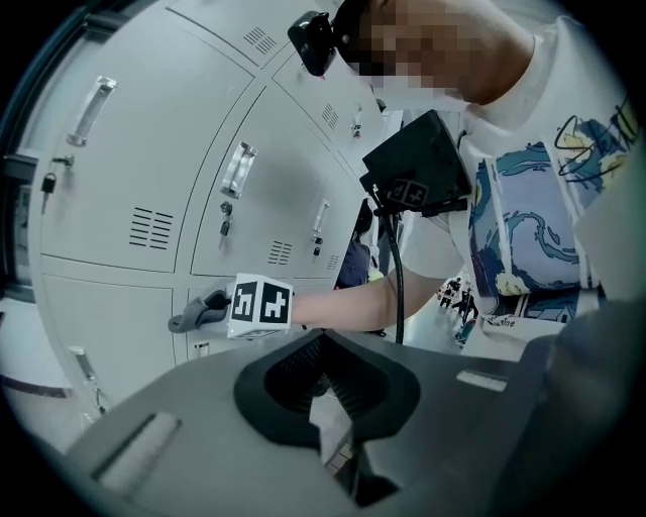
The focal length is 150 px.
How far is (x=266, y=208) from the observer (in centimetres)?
31.8

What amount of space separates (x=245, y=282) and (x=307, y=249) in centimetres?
28.9

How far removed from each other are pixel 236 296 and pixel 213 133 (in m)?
0.268

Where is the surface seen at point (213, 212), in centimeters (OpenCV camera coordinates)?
(-19.5, -8.1, 23.3)

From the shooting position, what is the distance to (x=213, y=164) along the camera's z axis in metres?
0.202

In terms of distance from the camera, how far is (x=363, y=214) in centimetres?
109.8

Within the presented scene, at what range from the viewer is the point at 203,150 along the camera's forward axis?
18.0 cm

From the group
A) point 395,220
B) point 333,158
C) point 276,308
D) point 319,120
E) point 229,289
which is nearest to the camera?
point 276,308

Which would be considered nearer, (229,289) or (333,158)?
(229,289)

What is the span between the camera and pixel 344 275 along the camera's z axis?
97.5 centimetres

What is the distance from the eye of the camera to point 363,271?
100.3 cm

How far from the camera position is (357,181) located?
0.578 metres

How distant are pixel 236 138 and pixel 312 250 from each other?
359mm

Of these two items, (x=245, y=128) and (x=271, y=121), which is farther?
(x=271, y=121)

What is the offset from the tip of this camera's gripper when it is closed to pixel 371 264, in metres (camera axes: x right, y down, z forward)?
(0.362, -0.006, 0.998)

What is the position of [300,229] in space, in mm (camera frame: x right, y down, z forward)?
(-62, -78, 418)

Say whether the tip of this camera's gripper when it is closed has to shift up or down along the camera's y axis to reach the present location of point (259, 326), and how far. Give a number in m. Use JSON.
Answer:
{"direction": "down", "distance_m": 0.029}

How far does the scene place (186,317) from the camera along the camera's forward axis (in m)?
0.189

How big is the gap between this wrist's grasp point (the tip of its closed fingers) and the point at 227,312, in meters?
0.230

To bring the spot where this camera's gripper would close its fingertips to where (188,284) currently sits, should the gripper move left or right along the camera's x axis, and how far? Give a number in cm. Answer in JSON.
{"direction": "left", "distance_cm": 26.1}

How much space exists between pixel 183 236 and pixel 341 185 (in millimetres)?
479

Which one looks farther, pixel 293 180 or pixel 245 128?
pixel 293 180

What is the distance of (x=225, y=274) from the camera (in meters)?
0.288

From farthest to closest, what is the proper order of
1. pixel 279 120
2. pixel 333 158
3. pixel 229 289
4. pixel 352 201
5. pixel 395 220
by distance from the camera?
pixel 395 220 > pixel 352 201 > pixel 333 158 > pixel 279 120 > pixel 229 289

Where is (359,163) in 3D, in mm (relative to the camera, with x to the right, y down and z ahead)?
(151, -385, 552)

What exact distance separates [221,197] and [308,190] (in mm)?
226

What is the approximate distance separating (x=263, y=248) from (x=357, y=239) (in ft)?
3.035
